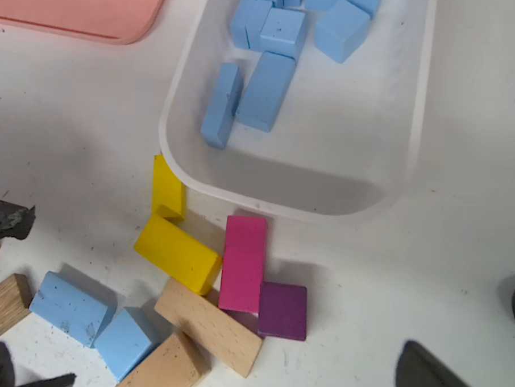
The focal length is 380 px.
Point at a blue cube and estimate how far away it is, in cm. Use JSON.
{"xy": [346, 22], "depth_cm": 30.5}
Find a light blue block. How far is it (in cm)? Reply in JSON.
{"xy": [62, 304], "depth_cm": 28.6}
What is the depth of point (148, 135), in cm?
34.4
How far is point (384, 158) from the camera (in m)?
0.279
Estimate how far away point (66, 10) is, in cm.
42.6
